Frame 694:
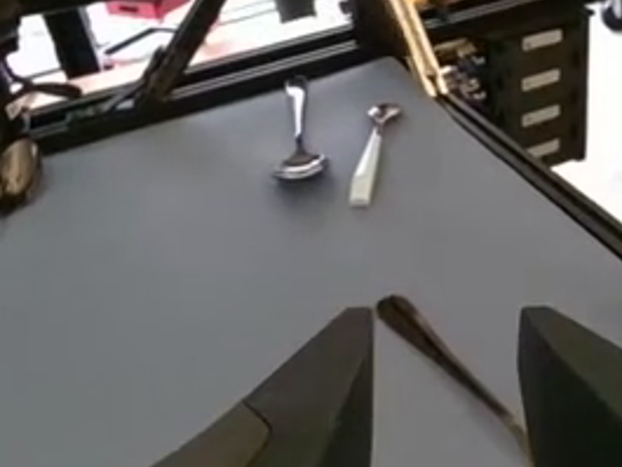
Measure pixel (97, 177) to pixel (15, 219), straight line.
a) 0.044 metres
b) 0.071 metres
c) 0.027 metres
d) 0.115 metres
b)
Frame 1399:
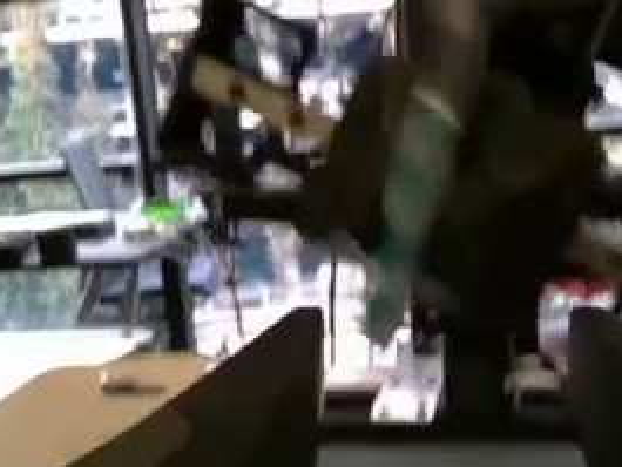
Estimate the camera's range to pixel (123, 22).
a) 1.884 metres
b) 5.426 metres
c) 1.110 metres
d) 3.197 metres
d)
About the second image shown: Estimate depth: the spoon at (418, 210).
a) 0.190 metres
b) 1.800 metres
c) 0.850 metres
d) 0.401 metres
a)
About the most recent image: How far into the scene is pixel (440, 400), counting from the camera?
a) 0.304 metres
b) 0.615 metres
b)
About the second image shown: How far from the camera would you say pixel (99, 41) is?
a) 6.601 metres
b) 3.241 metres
b)
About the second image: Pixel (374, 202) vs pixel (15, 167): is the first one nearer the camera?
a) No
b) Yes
b)
